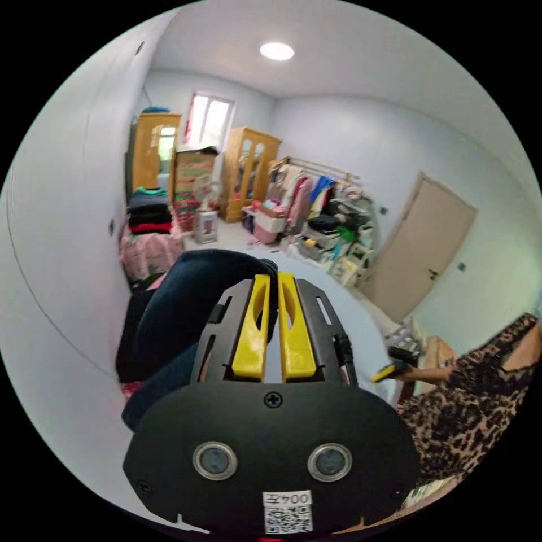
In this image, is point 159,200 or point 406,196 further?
point 406,196

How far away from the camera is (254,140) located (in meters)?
2.210

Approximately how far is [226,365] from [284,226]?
277.4 cm

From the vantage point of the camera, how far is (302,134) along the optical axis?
2.218m

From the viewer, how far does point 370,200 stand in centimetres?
177.7

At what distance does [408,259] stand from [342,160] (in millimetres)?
1833

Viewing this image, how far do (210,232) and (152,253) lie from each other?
1431mm

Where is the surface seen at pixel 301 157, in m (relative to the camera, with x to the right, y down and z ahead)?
(0.526, -2.157, 2.402)

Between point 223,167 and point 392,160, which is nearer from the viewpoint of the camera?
point 392,160

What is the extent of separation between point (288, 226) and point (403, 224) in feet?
5.990

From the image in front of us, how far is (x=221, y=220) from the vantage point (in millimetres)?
3094

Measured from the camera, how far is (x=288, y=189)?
7.475ft

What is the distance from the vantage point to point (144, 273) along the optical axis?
104.1 cm

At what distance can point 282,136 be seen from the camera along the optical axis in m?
2.494

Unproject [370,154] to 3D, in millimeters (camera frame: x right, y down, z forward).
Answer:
(1446, -1814, 1682)

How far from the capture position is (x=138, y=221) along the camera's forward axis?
937mm

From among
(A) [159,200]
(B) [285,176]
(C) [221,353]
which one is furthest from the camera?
(B) [285,176]

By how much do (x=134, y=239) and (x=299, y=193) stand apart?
85.04 inches

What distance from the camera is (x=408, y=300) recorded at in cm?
192.7

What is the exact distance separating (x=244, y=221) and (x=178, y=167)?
1607 millimetres

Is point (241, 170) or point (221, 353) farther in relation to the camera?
point (241, 170)

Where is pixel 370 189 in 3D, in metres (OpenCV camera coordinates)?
(1.455, -1.286, 1.903)

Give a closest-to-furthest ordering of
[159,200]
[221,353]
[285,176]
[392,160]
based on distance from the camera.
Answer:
[221,353], [159,200], [392,160], [285,176]
